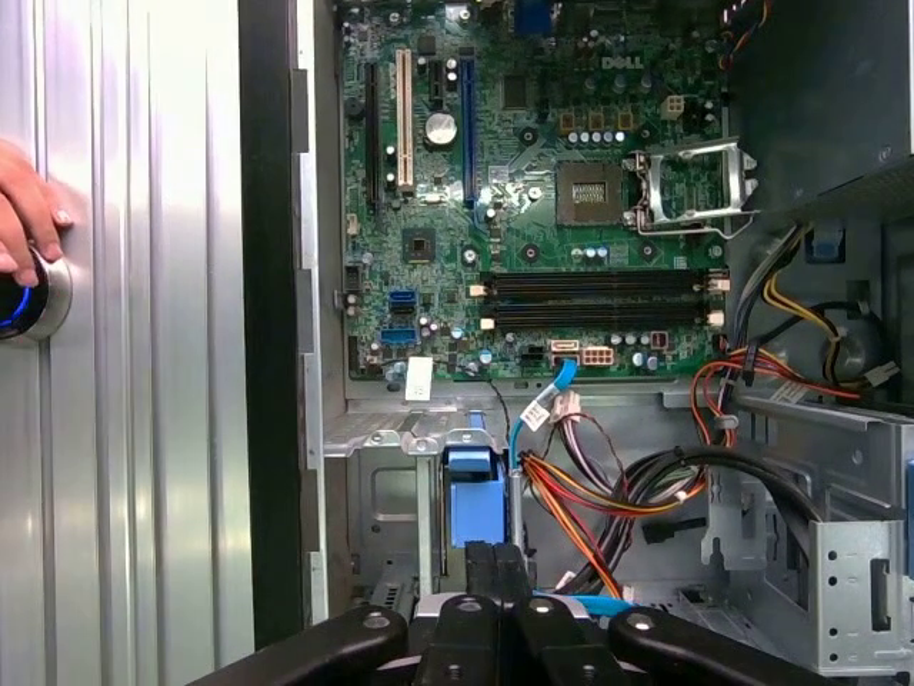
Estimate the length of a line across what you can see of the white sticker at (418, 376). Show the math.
True size ≈ 2.4 cm
Opposite edges: (417, 400), (420, 357)
Size in the image = √((420 - 417)² + (400 - 357)²) = 43 px
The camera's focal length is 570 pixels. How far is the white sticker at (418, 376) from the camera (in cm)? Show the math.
Distance = focal length × true size / size in the image = 570 × 2.4 / 43 = 31.8 cm
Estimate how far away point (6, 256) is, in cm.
34.6
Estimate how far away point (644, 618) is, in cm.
10.8
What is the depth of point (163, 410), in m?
0.389
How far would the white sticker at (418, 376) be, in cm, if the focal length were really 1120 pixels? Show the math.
Distance = focal length × true size / size in the image = 1120 × 2.4 / 43 = 62.5 cm
